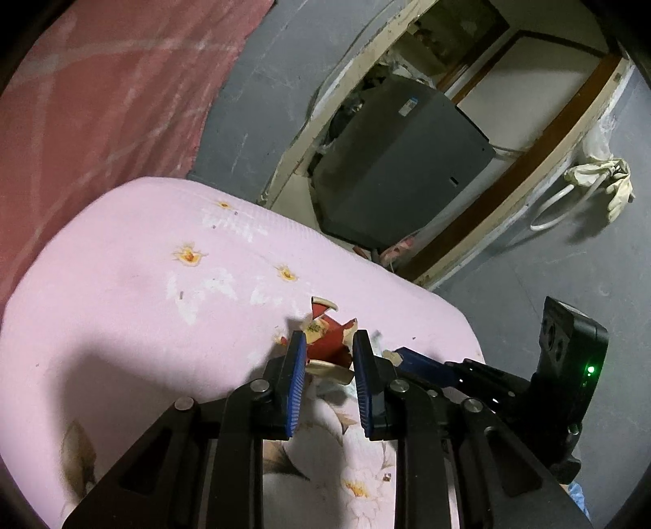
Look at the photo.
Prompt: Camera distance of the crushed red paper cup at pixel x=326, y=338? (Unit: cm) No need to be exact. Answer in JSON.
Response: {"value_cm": 13}

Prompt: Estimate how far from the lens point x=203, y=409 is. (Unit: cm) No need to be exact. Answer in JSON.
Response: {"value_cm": 7}

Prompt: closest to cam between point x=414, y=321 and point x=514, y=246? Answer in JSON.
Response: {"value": "point x=414, y=321"}

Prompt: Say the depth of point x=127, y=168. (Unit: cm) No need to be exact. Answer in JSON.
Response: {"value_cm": 18}

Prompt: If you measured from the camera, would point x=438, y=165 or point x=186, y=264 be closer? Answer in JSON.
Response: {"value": "point x=186, y=264"}

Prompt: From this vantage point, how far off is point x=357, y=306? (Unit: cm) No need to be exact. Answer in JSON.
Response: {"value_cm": 20}

